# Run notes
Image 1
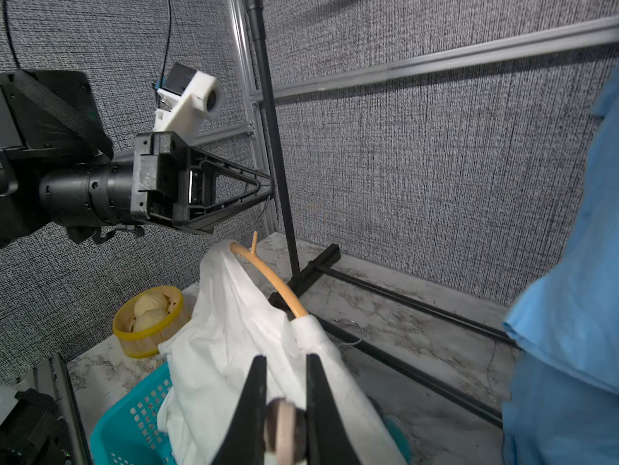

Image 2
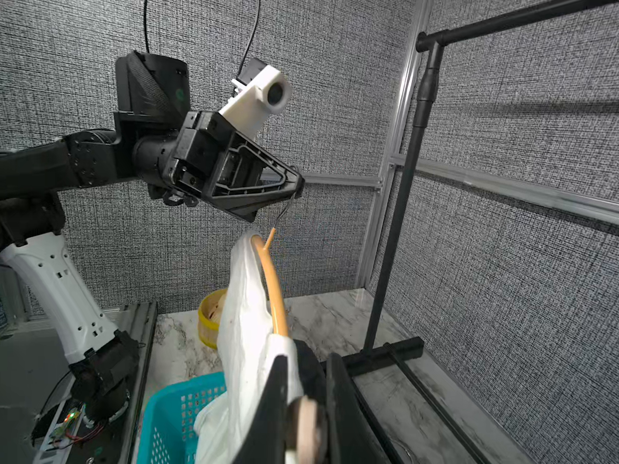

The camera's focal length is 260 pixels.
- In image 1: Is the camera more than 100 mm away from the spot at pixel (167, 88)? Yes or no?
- yes
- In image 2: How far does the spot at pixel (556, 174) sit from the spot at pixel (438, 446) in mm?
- It's about 553 mm.
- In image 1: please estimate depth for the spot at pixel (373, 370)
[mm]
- Roughly 512 mm from the viewpoint.
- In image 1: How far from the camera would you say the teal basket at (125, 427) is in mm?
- I'd say 368 mm.
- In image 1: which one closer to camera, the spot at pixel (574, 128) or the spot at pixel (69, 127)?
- The spot at pixel (69, 127), it seems.
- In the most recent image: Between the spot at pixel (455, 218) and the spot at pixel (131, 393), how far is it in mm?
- roughly 854 mm
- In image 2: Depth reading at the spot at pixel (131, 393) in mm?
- Looks like 525 mm.
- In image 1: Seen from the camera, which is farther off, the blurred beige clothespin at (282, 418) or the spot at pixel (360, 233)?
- The spot at pixel (360, 233) is the more distant one.
